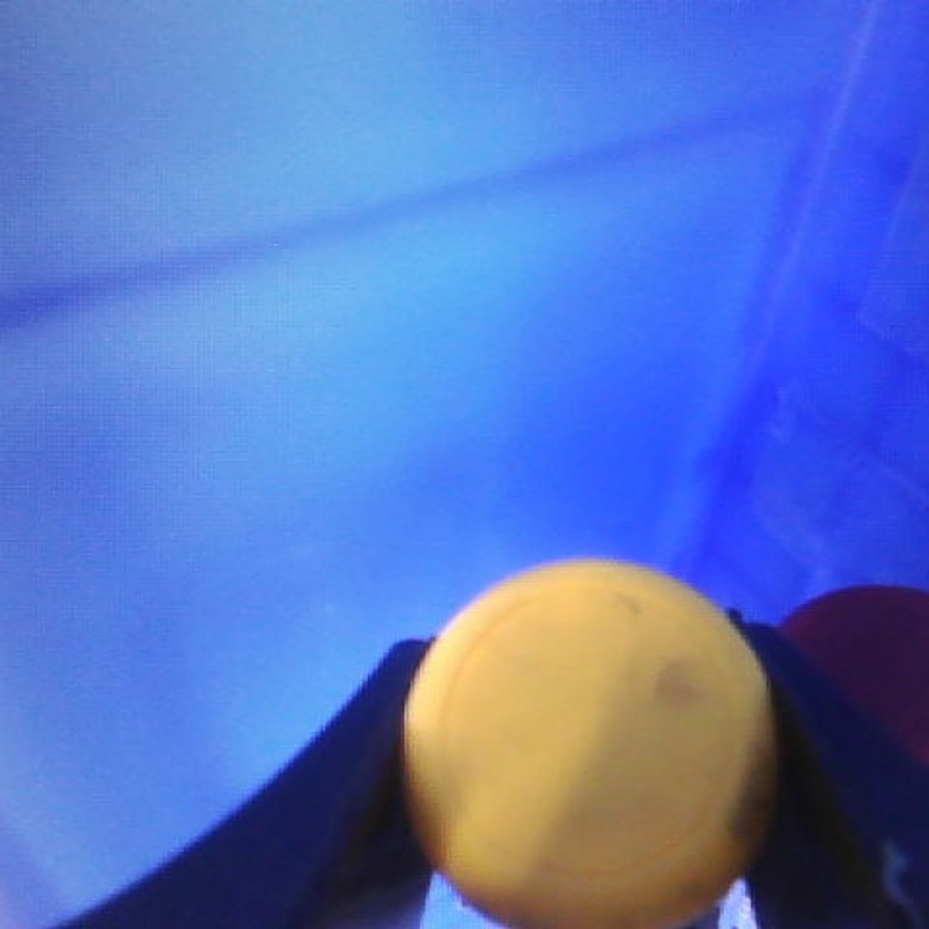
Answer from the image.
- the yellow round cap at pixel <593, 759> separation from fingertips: 0.029 m
